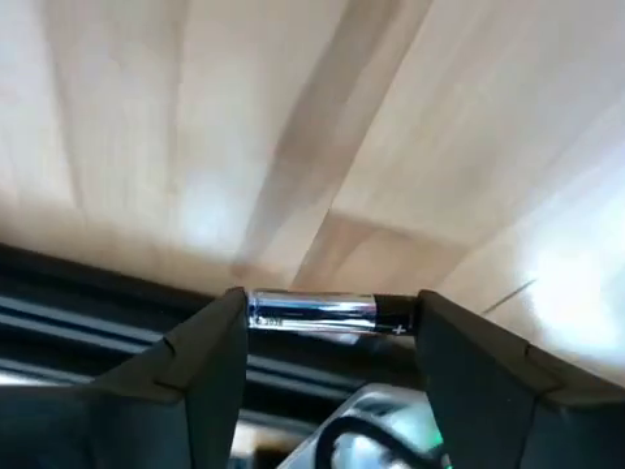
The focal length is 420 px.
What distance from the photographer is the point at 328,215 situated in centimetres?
12.9

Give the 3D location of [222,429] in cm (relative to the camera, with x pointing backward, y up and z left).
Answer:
(-6.8, -3.2, 1.5)

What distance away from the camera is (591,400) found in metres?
0.055

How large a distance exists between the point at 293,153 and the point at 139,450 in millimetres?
86

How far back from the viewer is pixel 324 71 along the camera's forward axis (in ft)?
0.321

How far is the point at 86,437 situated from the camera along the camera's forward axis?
35mm

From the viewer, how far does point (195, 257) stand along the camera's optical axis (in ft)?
0.483

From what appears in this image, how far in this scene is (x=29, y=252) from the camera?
0.498 ft

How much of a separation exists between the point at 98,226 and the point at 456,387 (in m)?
0.121

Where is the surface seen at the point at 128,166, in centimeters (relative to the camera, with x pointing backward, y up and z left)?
(-12.1, 2.0, 5.4)

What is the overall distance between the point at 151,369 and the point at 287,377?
103mm

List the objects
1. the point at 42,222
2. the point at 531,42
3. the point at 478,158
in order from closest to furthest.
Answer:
1. the point at 531,42
2. the point at 478,158
3. the point at 42,222

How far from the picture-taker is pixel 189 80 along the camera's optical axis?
10.1 centimetres

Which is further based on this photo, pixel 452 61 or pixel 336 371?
pixel 336 371

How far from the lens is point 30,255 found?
0.497 feet

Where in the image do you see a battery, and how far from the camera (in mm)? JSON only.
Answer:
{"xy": [330, 313], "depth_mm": 103}

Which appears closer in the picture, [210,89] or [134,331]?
[210,89]

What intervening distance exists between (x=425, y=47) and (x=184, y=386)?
0.083 metres
